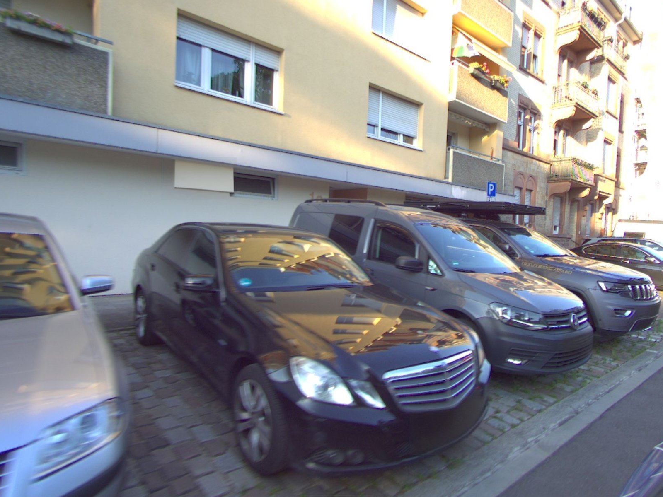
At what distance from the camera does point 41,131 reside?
6.08 metres

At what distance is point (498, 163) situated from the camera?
15.1m

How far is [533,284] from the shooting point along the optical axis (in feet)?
14.3

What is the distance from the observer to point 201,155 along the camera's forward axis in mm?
7629

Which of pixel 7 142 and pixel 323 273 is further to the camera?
pixel 7 142

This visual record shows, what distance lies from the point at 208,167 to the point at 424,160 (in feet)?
23.1

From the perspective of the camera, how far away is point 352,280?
403 cm

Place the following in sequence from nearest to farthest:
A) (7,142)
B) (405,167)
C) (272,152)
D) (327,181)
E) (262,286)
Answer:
(262,286) < (7,142) < (272,152) < (327,181) < (405,167)

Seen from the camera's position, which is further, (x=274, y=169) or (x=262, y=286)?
(x=274, y=169)

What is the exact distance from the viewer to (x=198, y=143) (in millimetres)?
7591

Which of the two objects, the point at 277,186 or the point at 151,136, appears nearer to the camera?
the point at 151,136

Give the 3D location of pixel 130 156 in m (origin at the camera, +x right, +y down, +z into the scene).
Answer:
(-3.69, -1.62, 7.60)

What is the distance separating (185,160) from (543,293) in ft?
22.2

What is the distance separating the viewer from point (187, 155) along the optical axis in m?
7.48

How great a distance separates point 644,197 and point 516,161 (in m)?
18.6

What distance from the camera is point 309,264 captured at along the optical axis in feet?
16.1

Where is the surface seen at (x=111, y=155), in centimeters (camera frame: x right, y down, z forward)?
(-394, -159, 740)

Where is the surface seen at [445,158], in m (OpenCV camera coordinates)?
(3.79, -2.88, 13.57)

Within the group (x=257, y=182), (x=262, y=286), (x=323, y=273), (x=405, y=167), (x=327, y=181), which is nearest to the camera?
(x=262, y=286)

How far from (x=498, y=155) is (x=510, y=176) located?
5.00 feet

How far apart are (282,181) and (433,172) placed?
226 inches

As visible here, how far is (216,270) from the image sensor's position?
13.7ft

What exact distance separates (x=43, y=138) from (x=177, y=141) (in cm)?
197
